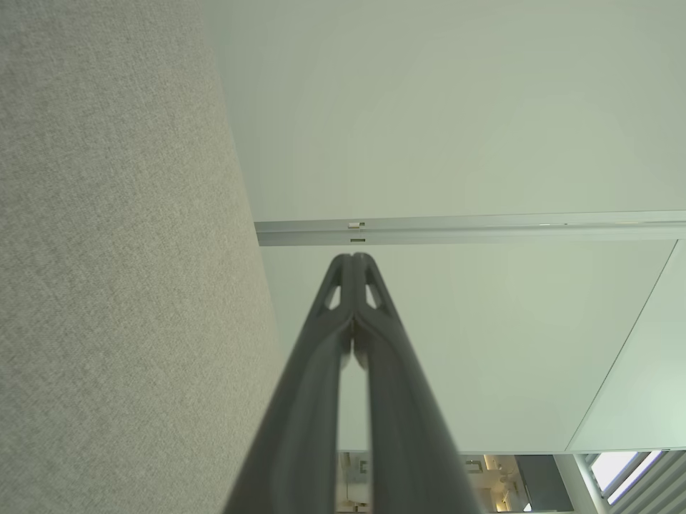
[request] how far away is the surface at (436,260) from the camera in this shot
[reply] About 82.7 centimetres
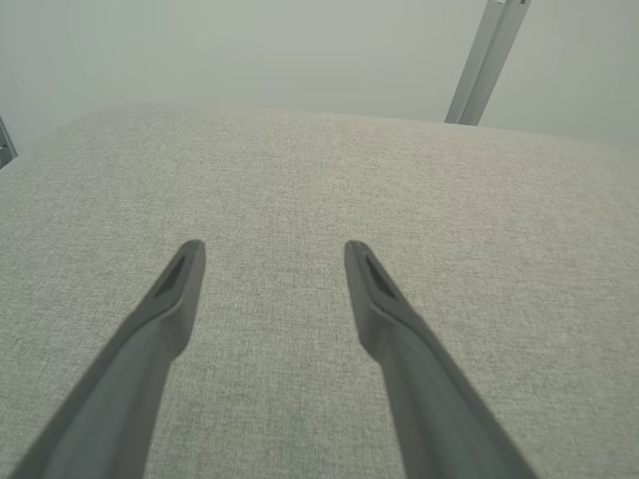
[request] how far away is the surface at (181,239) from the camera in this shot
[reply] About 21.8 centimetres
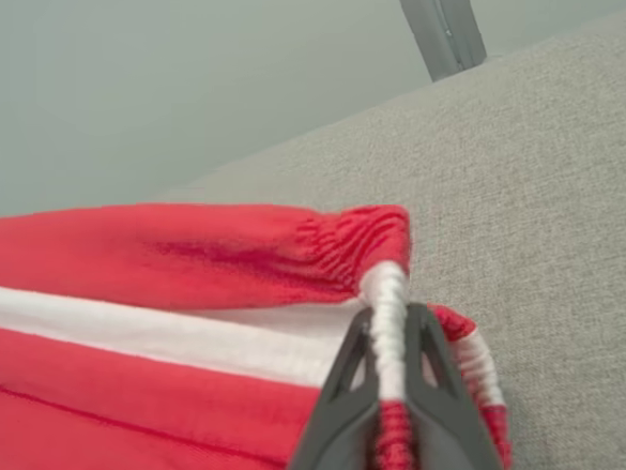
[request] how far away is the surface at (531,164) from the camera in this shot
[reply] About 22.6 centimetres
